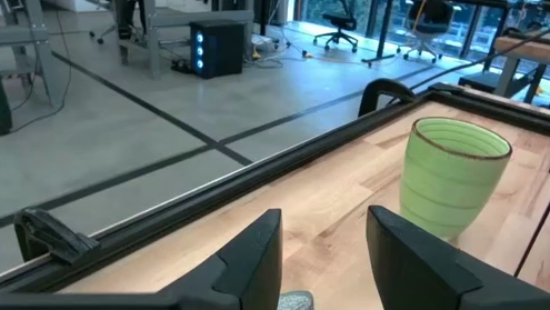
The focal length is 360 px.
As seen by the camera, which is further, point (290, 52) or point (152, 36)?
point (290, 52)

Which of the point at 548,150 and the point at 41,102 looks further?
the point at 41,102

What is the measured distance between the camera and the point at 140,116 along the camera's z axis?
2.682 meters

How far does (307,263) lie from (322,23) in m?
5.607

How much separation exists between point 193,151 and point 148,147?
28.8cm

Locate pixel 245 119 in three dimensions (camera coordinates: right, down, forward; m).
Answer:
(-0.225, -0.270, 2.767)

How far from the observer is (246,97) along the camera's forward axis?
3197 millimetres

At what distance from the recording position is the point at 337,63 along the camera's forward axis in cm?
453.4

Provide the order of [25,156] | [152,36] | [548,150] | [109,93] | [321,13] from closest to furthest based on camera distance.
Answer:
[548,150], [25,156], [109,93], [152,36], [321,13]

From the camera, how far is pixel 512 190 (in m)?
0.452

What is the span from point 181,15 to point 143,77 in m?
0.685

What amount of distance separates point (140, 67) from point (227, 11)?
3.462 feet

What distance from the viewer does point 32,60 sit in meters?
2.761

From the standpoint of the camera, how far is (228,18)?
3655 mm

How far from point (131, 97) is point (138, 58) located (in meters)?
1.215

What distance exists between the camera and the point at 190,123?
262.8 cm

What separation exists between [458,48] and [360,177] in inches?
190.47

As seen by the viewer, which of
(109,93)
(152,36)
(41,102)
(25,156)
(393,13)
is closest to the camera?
(25,156)

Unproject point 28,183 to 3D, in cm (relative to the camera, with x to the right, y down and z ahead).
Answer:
(-123.7, 14.6, 184.3)

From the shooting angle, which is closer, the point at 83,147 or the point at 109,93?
the point at 83,147

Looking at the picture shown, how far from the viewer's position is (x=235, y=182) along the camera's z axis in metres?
0.401

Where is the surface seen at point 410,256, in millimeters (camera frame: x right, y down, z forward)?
(28, 21, 73)

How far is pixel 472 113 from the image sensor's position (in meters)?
0.711
